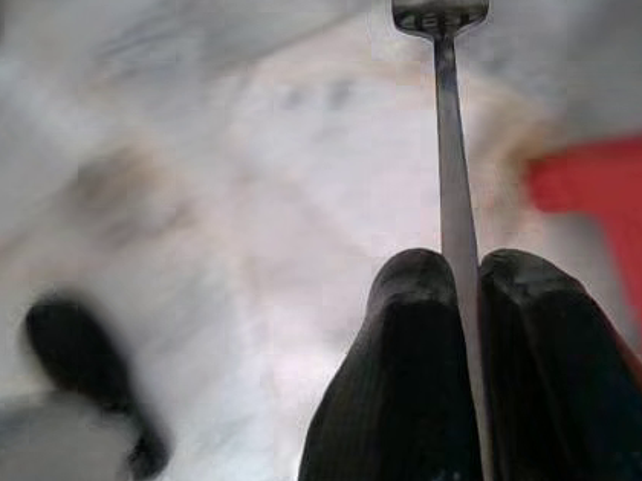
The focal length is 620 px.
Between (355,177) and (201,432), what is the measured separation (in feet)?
1.011

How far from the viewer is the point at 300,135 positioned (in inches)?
26.58

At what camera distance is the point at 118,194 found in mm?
644

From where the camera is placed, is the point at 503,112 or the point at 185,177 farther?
the point at 503,112

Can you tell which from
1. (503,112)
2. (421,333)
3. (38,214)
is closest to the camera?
(421,333)

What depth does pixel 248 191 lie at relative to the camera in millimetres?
662

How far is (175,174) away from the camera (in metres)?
0.654

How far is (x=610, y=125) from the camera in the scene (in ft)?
2.672

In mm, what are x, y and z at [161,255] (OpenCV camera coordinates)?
(-160, 15, 644)

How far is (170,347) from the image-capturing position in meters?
0.637

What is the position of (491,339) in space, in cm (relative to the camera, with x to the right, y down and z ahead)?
(2.2, 1.3, 8.1)

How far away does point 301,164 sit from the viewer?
0.673 m

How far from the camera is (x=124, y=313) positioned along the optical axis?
24.93 inches

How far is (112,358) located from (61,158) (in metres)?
0.205

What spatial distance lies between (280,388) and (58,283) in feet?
0.793

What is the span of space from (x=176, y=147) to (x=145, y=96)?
6.2 centimetres

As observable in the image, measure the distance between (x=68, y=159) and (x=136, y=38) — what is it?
0.146 metres

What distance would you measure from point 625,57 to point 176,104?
1.967 feet

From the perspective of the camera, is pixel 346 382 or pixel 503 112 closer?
pixel 346 382

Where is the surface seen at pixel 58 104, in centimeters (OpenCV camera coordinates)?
(-26.3, -13.8, 64.5)

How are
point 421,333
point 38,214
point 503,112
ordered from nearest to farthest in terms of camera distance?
point 421,333
point 38,214
point 503,112

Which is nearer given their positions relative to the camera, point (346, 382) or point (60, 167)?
point (346, 382)

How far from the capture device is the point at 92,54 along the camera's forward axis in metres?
0.657
